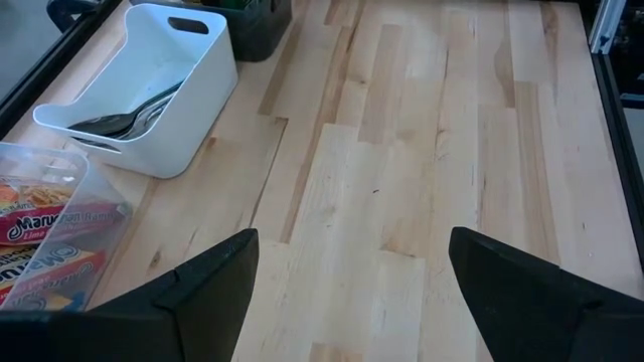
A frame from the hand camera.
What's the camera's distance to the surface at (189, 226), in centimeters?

In camera coordinates, the surface at (189, 226) has a depth of 33.8 centimeters.

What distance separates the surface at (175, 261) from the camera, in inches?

The distance from the camera to the surface at (175, 261) is 12.6 inches.

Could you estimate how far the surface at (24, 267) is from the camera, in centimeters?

The surface at (24, 267) lies at roughly 24.7 centimeters from the camera.

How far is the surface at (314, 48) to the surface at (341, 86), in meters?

The distance from the surface at (314, 48) to the surface at (341, 86) is 0.085 meters.

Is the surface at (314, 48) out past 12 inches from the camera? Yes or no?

Yes.

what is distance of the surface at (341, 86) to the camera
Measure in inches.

From the lens, the surface at (341, 86) is about 16.5 inches away.

